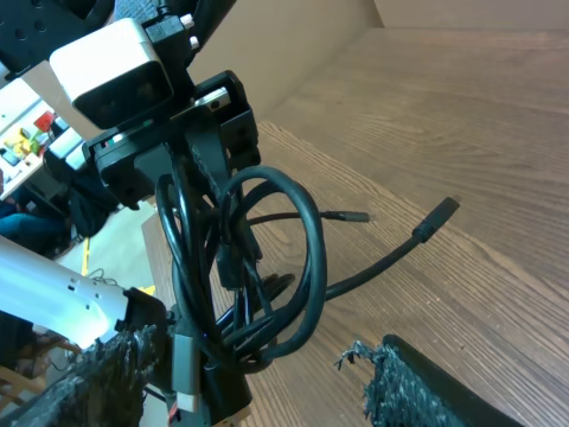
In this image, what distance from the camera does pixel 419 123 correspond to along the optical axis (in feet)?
2.146

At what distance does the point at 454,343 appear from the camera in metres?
0.395

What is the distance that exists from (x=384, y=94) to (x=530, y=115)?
0.291m

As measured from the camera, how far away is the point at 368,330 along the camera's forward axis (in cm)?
45.5

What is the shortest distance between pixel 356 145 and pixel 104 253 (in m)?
2.721

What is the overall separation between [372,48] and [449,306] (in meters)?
0.720

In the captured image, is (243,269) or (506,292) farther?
(506,292)

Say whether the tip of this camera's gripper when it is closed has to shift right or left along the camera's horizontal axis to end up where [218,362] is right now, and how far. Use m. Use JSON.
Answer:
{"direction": "left", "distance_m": 0.018}

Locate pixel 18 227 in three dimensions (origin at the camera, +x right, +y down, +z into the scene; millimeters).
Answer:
(-2211, 114, 3070)

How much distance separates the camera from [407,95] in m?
0.727

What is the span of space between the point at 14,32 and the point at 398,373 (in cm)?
27.8

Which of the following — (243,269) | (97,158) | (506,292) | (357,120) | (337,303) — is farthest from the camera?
(357,120)

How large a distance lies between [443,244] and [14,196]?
369.7cm

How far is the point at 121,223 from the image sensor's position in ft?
10.213

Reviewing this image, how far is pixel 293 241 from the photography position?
0.627 meters

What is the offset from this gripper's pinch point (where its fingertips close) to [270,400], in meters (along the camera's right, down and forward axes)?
(-0.012, 0.189, 0.365)

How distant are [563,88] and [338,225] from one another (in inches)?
14.15

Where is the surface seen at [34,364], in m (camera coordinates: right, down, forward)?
(-1.186, 0.719, 1.761)

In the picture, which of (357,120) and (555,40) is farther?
(357,120)

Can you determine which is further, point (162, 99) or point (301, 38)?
point (301, 38)

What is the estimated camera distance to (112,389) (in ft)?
0.234

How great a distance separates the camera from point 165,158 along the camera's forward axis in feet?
0.671

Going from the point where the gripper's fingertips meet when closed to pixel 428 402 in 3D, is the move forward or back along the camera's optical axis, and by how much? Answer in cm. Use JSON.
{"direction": "back", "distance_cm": 2.6}

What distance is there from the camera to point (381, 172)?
24.62 inches

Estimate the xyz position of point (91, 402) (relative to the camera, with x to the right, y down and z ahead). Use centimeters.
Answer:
(-3.3, 3.2, 6.3)

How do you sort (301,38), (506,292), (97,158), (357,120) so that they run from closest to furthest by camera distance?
1. (97,158)
2. (506,292)
3. (357,120)
4. (301,38)

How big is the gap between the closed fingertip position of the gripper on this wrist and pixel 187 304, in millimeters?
46
